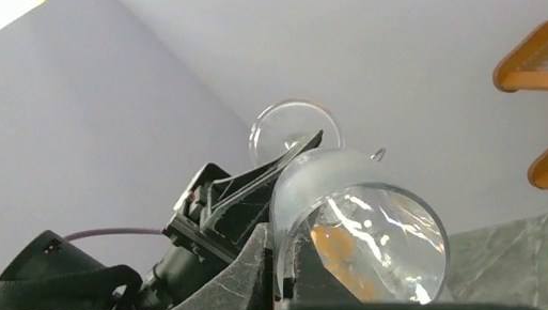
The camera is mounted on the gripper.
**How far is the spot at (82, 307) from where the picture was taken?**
Estimated at 27.6 centimeters.

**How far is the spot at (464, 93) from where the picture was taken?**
Estimated at 70.8 centimeters.

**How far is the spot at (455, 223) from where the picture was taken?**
Estimated at 88.9 centimeters.

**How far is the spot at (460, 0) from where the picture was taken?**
Estimated at 62.1 centimeters.

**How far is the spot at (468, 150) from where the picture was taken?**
Estimated at 76.8 centimeters.

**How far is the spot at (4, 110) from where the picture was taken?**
Estimated at 83.2 centimeters.

